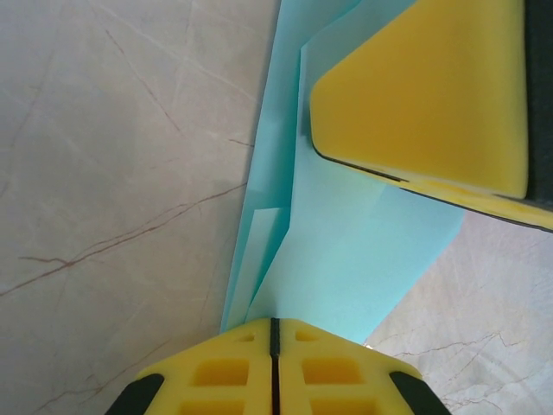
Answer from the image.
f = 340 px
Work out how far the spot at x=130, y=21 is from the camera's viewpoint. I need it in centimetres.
6.4 centimetres
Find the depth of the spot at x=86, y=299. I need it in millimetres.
68 millimetres
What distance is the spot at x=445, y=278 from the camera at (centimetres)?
13.7 centimetres
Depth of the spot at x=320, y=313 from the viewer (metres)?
0.102 metres
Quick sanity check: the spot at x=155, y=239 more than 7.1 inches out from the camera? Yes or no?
no
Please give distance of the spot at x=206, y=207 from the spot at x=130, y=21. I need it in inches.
1.6 inches
